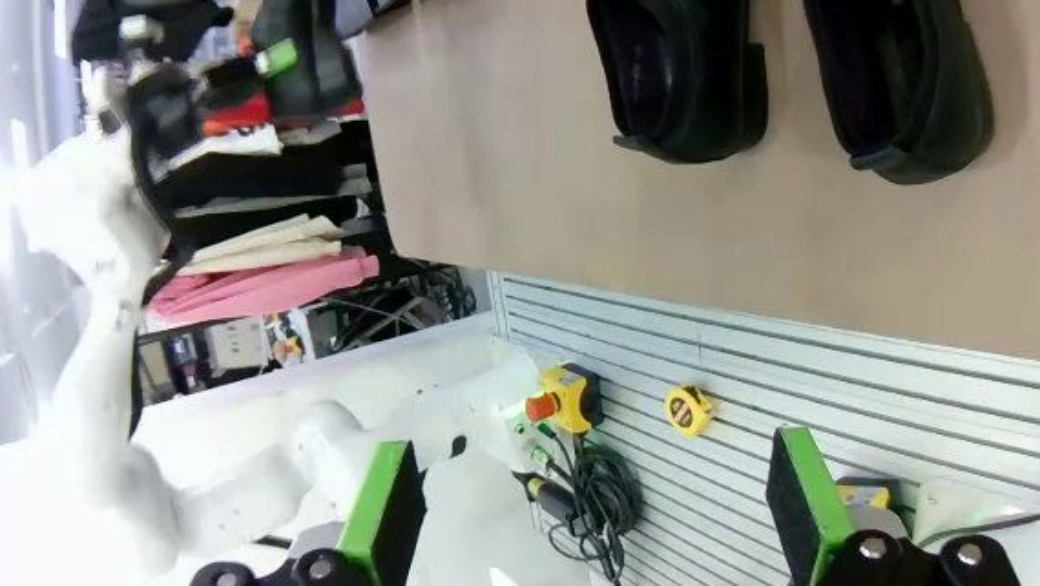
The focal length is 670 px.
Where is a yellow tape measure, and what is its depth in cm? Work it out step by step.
Pixel: (686, 406)
Edge pixels: (670, 391), (705, 426)
Apparent span = √((705 - 670)² + (426 - 391)²) = 49 px
Physical span ≈ 5.9 cm
Distance from the camera = focal length × physical span / apparent span = 670 × 5.9 / 49 = 80.7 cm
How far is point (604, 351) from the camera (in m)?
0.919
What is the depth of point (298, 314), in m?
3.117
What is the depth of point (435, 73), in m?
0.836
